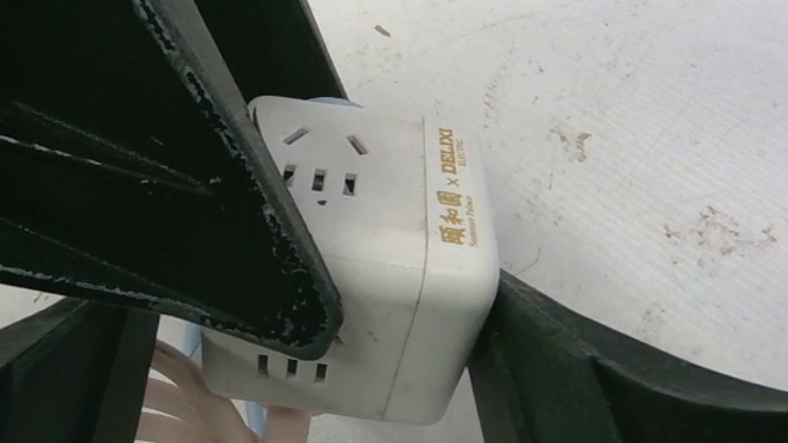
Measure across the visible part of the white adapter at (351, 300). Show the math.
Physical size ≈ 6.7 cm
Opposite edges: (334, 412), (381, 114)
Size in pixels = √((381 − 334)² + (412 − 114)²) = 302 px
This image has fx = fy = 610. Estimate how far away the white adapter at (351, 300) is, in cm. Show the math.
Depth = focal length × physical size ÷ size in pixels = 610 × 6.7 ÷ 302 = 13.5 cm
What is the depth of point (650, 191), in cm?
25.5
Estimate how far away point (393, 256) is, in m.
0.112
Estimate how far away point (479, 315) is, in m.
0.115
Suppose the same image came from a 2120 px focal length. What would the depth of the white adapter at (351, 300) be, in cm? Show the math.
Depth = focal length × physical size ÷ size in pixels = 2120 × 6.7 ÷ 302 = 47.0 cm
